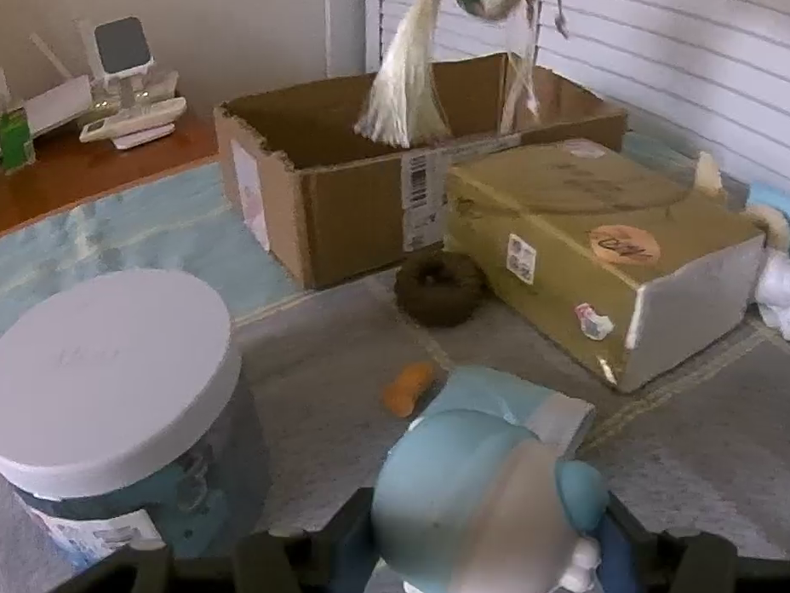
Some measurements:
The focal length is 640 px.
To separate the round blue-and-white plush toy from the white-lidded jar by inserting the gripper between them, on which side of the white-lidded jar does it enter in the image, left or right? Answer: right
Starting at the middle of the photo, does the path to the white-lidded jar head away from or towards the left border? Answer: towards
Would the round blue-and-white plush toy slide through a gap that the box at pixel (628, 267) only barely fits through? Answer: yes
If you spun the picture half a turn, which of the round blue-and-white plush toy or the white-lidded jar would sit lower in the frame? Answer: the white-lidded jar
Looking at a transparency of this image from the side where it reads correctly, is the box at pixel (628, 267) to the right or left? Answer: right
